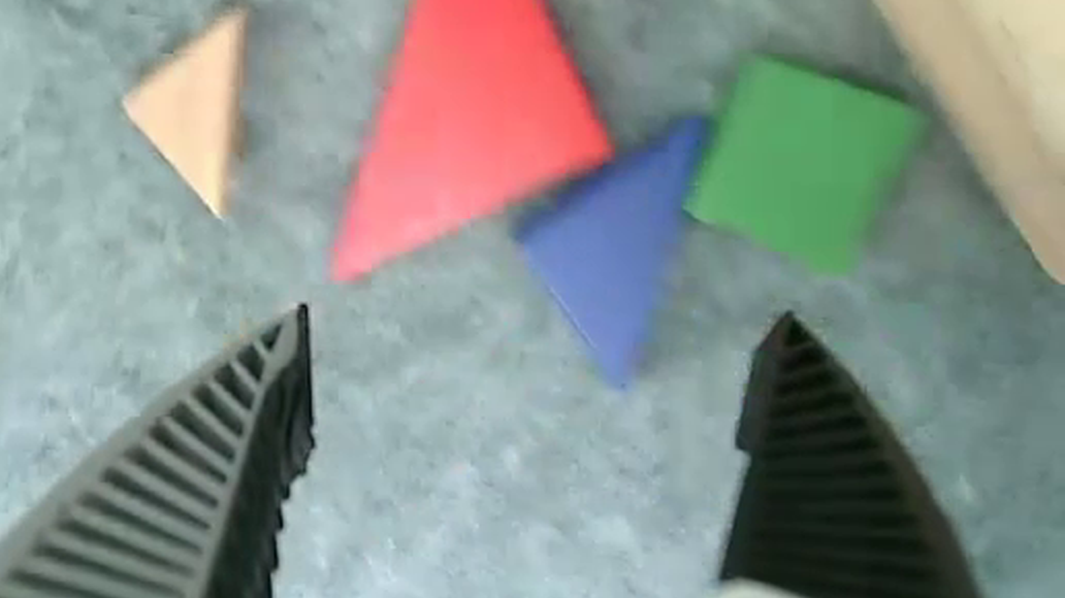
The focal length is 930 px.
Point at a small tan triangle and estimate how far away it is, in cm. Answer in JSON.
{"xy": [182, 106], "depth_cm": 20.2}
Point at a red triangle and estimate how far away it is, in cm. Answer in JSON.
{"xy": [483, 120], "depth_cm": 19.8}
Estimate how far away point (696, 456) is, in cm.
23.1
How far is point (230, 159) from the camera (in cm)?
20.9
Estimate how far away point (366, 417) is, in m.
0.234
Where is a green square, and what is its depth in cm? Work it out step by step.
Pixel: (810, 147)
Edge pixels: (718, 126), (884, 197)
Size in the image = √((884 - 718)² + (197 - 126)²) = 181 px
Actual size ≈ 3.8 cm
Distance from the camera = focal length · actual size / size in the image = 930 · 3.8 / 181 = 19.5 cm
